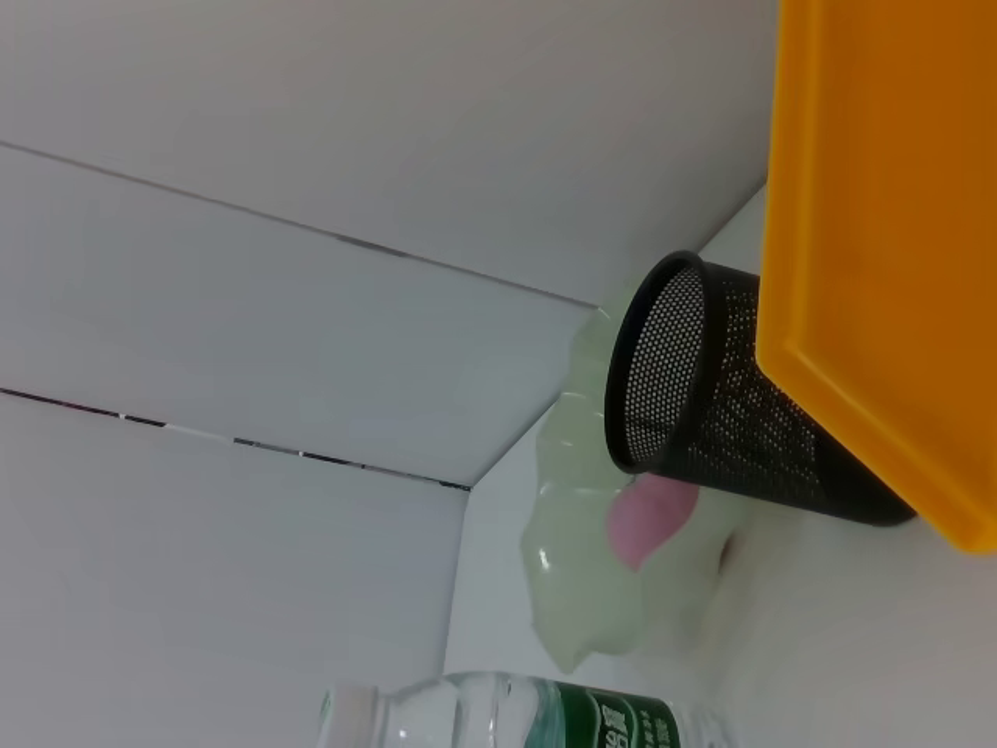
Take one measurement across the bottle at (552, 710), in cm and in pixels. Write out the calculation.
Actual size ≈ 17.6 cm
Edges: (323, 710), (708, 710)
Size in pixels = 708 - 323 = 385 px
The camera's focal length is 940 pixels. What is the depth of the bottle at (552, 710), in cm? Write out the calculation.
Distance = focal length × actual size / size in pixels = 940 × 17.6 / 385 = 43.0 cm
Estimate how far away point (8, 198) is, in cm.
61.4
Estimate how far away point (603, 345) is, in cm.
56.8
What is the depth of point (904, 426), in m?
0.228
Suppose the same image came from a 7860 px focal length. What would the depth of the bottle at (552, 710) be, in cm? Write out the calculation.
Distance = focal length × actual size / size in pixels = 7860 × 17.6 / 385 = 359.3 cm
